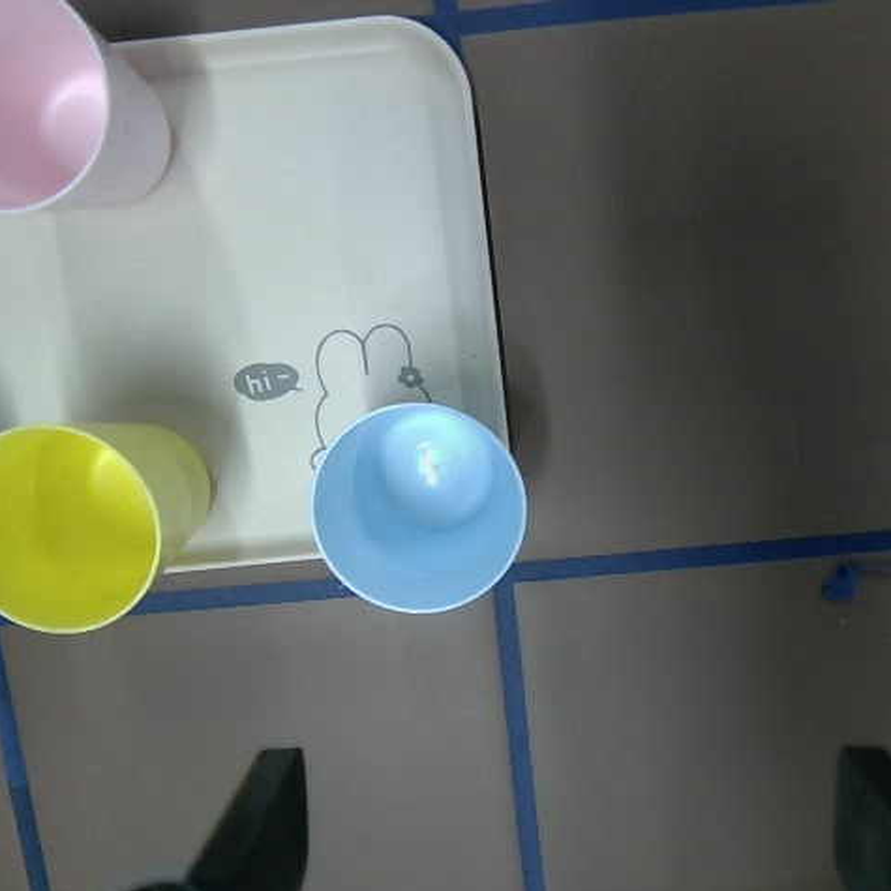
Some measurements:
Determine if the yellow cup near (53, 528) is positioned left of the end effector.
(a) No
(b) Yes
(b) Yes
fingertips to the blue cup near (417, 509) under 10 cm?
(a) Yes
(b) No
(b) No
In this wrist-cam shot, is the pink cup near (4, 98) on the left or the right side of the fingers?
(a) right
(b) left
(b) left
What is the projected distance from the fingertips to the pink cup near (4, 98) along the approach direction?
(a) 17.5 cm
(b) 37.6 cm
(a) 17.5 cm
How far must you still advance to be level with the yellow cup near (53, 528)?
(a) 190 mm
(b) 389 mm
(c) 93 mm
(a) 190 mm
